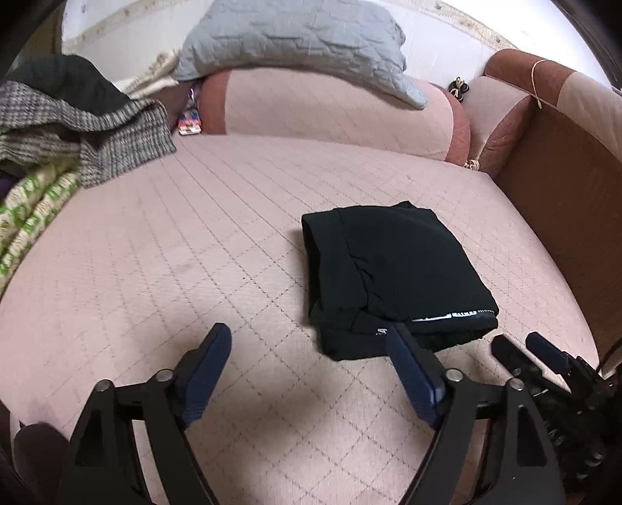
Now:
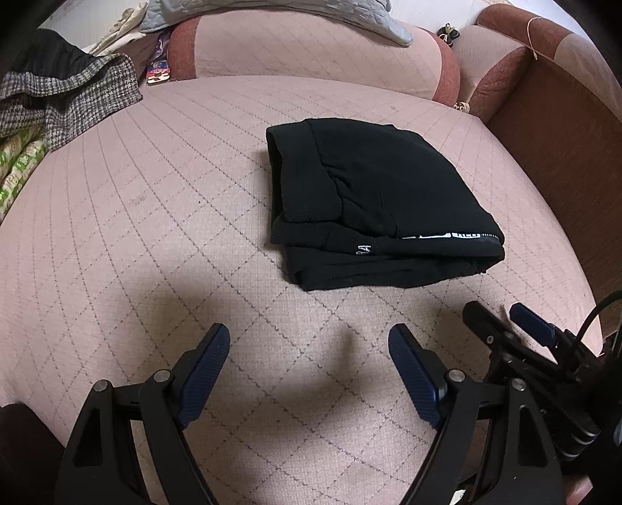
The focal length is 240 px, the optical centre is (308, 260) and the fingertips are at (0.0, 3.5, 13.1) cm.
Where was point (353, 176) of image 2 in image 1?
[375, 270]
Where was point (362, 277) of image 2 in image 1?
[379, 351]
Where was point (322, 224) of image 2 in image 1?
[350, 311]
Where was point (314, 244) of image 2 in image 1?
[343, 327]
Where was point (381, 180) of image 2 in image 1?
[398, 271]
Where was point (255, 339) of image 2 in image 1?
[295, 397]
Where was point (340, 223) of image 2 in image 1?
[364, 311]
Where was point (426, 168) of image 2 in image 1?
[436, 253]
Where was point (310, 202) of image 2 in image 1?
[342, 295]
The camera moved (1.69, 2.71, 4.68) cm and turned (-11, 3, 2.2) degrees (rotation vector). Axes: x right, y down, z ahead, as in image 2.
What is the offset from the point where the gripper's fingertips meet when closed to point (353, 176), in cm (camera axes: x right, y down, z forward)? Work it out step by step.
In image 1: (375, 270)
Lens distortion: too large to triangulate
Depth by eye: about 16.8 cm
Right of the camera: about 3.3 cm
Down from the camera: about -6.2 cm
From the fingertips = (right, down, depth) - fingertips = (3.3, -6.2, 16.8) - (0.0, 3.5, 13.1) = (3.3, -9.7, 3.7) cm
Is that point where the fingertips would close? no
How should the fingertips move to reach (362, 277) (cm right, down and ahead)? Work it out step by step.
In image 1: (379, 351)
Lens distortion: too large to triangulate
Depth by eye: about 16.6 cm
Right of the camera = (x - centre x) * depth / focal length = (362 - 308) * 16.6 / 240 = 3.7 cm
Down from the camera = (y - centre y) * depth / focal length = (277 - 260) * 16.6 / 240 = 1.2 cm
From the fingertips = (right, down, depth) - fingertips = (3.7, 1.2, 16.6) - (0.0, 3.5, 13.1) = (3.7, -2.3, 3.5) cm
Is that point where the fingertips would close? no
